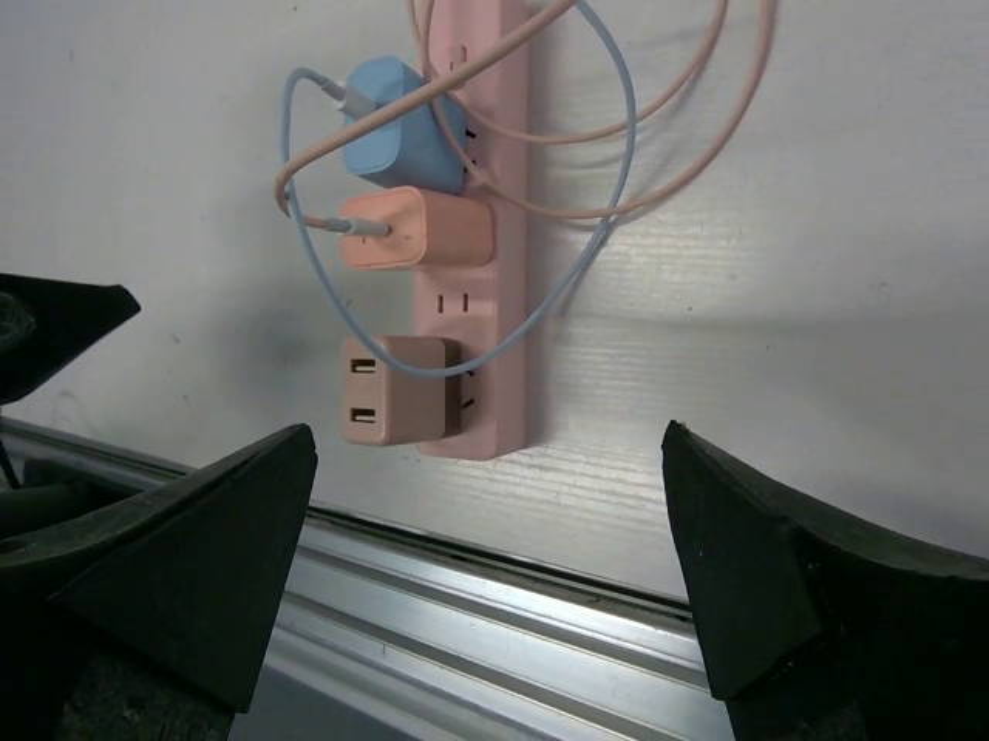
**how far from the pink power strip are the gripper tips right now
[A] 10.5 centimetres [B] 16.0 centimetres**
A

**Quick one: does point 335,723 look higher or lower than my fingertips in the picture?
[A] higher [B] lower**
B

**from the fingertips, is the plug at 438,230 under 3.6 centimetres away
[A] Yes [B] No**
B

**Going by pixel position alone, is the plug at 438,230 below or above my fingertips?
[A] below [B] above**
B

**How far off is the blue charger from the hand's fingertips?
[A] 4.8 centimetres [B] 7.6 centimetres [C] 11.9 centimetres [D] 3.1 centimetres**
C

